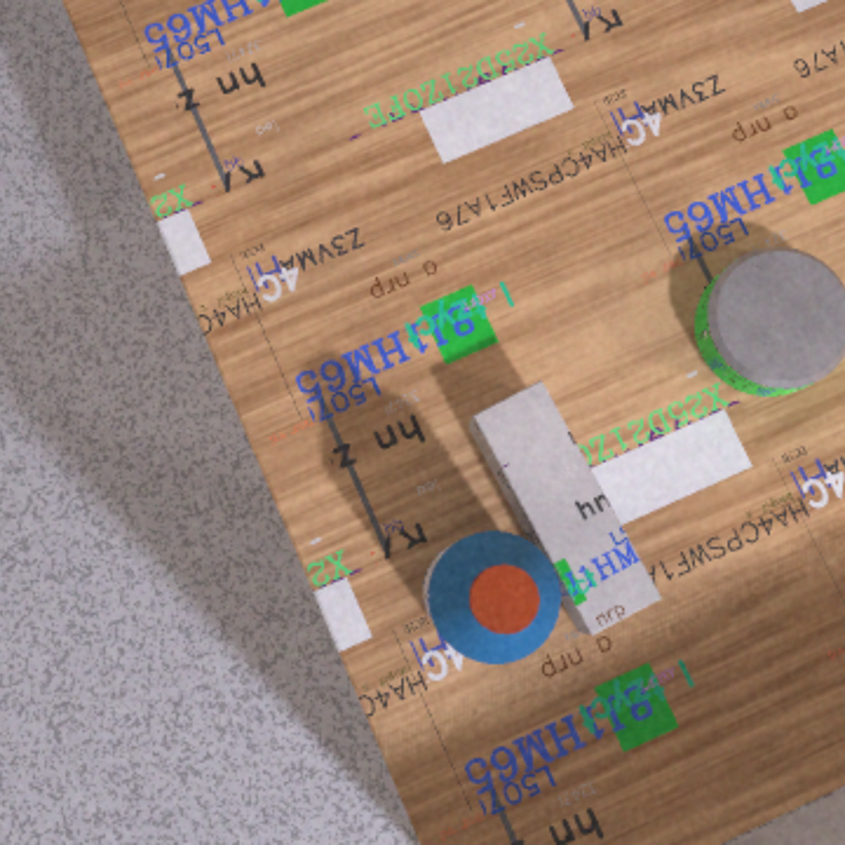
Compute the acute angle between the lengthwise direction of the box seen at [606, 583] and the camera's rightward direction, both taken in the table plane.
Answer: 62 deg
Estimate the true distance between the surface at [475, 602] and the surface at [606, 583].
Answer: 139 mm
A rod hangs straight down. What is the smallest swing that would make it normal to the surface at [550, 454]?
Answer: 0 deg
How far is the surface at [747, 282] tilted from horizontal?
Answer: 0 deg
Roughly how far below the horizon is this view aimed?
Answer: 82 deg
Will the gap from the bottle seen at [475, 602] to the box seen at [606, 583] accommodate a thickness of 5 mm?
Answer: yes
